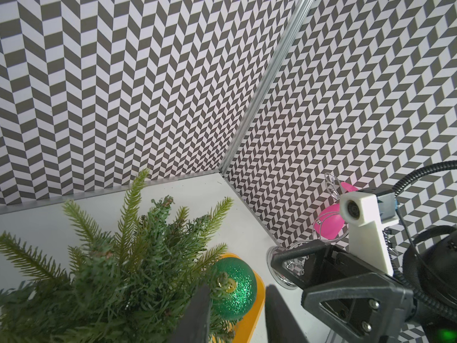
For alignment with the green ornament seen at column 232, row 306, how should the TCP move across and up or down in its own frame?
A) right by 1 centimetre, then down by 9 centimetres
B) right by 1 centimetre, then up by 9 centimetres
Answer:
A) right by 1 centimetre, then down by 9 centimetres
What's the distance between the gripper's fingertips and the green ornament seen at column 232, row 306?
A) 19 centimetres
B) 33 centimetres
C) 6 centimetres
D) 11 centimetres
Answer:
D) 11 centimetres
